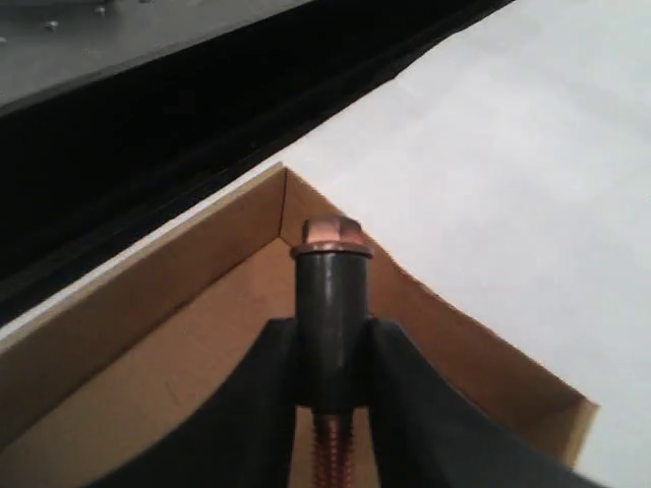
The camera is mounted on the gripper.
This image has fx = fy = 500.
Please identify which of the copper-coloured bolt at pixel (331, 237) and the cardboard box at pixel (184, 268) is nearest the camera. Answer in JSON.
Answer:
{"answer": "copper-coloured bolt"}
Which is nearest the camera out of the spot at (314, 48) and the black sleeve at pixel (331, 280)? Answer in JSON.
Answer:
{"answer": "black sleeve at pixel (331, 280)"}
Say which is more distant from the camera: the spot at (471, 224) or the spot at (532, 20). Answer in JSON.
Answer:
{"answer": "spot at (532, 20)"}
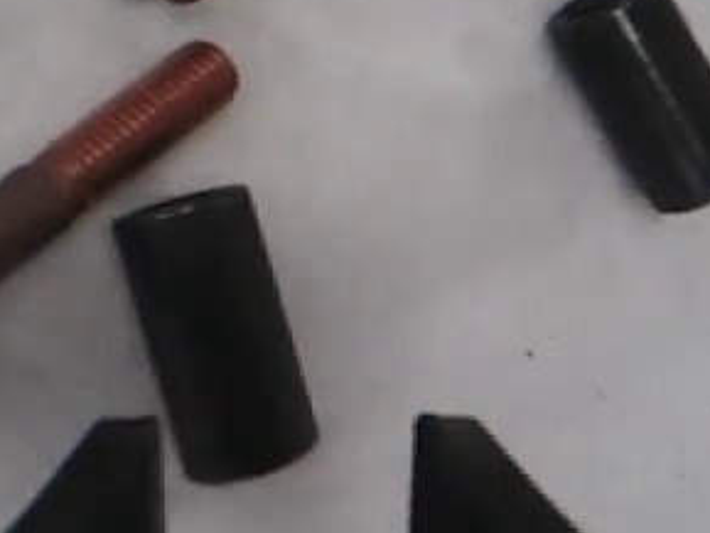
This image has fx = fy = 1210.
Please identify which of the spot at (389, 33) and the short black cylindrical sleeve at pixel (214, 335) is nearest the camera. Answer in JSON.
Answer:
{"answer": "short black cylindrical sleeve at pixel (214, 335)"}
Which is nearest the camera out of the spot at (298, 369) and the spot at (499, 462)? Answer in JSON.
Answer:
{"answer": "spot at (499, 462)"}
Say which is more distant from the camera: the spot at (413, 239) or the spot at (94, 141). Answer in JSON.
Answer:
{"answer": "spot at (413, 239)"}
